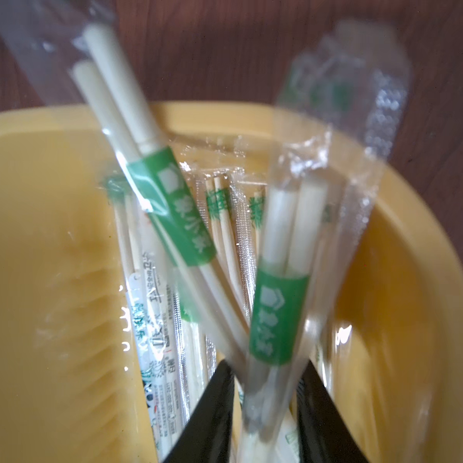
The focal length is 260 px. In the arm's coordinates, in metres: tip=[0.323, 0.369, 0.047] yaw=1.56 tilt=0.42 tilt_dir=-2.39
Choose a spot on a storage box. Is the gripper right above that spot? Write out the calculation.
Storage box: at (10, 240)
Spot straight below the gripper: (271, 377)
Error right in the picture ≈ -0.103 m
Error up in the picture ≈ 0.045 m
Picture right, in the arm's axes = (cos(yaw), sin(yaw)) = (cos(1.56), sin(1.56)) = (0.011, 1.000)
Picture up, in the arm's axes = (-sin(yaw), cos(yaw)) = (-1.000, 0.011)
Move = error right · picture right + error up · picture up = -0.103 · (0.011, 1.000) + 0.045 · (-1.000, 0.011) = (-0.046, -0.103) m
Target = tip + move = (0.323, 0.369) + (-0.046, -0.103) = (0.277, 0.266) m
Length of the move = √((-0.046)² + (-0.103)²) = 0.113 m
Lined up (within 0.02 m)? 0.113 ≥ 0.02, so no
